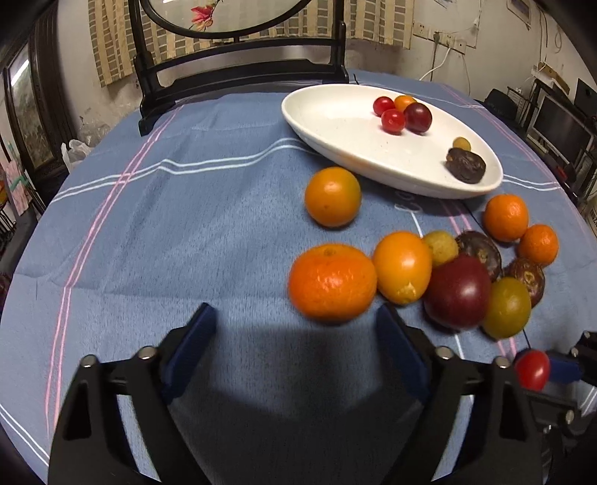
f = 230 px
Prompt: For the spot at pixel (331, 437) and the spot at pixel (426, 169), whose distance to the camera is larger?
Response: The spot at pixel (426, 169)

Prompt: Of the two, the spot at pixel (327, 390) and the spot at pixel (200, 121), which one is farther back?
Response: The spot at pixel (200, 121)

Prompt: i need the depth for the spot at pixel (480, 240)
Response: Approximately 11.8 cm

